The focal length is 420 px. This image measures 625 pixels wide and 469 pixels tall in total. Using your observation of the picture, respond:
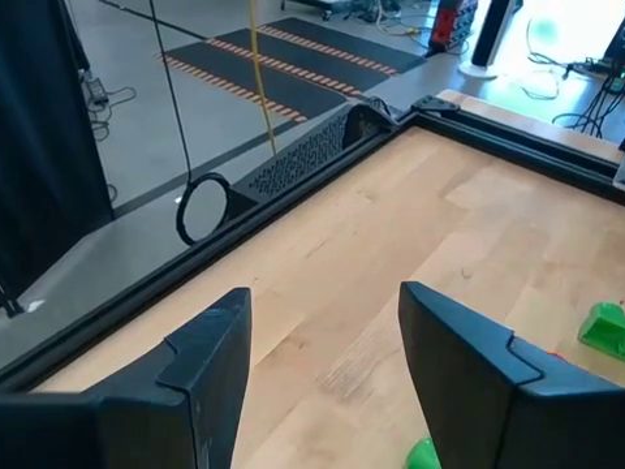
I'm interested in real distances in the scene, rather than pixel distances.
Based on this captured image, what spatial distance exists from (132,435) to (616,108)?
368.2 centimetres

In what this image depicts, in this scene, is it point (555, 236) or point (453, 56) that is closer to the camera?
point (555, 236)

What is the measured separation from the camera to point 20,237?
1256mm

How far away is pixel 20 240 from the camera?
4.125 feet

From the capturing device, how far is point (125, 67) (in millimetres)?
2998

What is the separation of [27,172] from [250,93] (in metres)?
1.799

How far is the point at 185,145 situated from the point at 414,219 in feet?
6.124

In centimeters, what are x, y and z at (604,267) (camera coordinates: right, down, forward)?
(31.7, 3.6, 48.2)

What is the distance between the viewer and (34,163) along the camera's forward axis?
1.236m

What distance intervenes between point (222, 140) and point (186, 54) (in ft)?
4.535

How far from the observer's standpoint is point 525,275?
1.511 feet

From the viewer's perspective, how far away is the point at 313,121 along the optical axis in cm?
255.8

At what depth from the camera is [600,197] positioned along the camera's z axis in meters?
0.586

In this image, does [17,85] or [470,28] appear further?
[470,28]

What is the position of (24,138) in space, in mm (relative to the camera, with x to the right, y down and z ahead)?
(-852, -284, 1178)

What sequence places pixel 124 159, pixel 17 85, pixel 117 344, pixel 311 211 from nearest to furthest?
1. pixel 117 344
2. pixel 311 211
3. pixel 17 85
4. pixel 124 159

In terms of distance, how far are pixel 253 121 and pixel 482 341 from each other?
2548 mm

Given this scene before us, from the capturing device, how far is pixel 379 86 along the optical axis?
3025 mm

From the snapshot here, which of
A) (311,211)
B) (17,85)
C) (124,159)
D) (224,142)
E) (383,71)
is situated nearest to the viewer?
(311,211)

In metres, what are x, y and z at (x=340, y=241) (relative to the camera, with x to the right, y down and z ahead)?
(0.030, 0.008, 0.475)

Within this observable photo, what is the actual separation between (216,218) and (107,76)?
2.001 meters

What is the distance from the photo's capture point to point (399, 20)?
430.6cm

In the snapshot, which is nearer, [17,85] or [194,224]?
[17,85]
